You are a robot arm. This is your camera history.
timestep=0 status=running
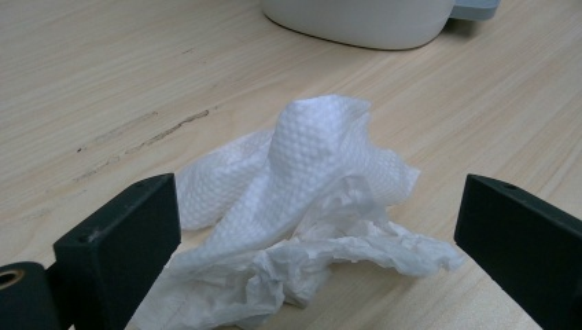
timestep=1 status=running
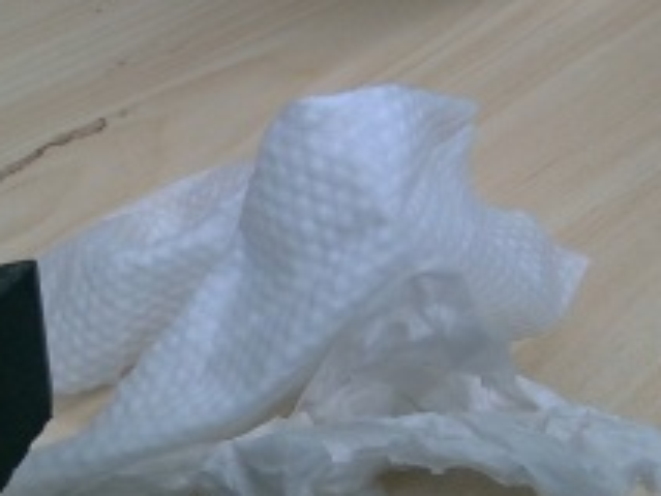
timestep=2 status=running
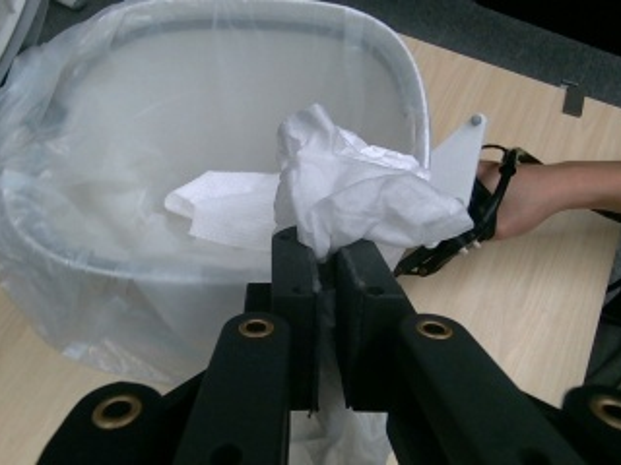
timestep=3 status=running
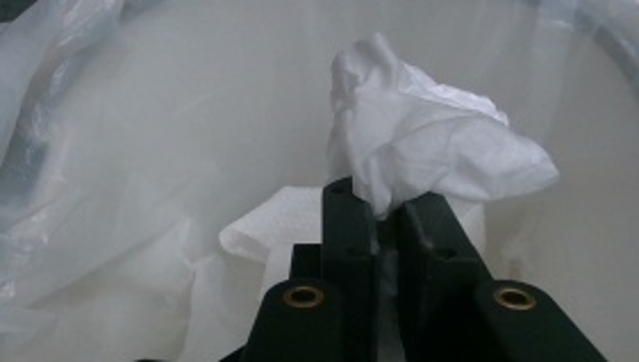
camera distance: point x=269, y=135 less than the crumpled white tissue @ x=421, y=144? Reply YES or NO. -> NO
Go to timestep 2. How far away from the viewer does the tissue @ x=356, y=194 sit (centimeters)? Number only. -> 10.6
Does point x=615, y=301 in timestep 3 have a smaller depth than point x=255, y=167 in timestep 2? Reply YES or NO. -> YES
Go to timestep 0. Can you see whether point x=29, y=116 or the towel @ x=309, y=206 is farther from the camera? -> point x=29, y=116
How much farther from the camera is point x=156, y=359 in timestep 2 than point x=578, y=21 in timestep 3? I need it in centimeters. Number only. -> 9.1
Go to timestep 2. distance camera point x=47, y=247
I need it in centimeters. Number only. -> 17.3
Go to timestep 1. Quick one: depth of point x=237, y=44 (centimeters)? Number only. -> 23.0
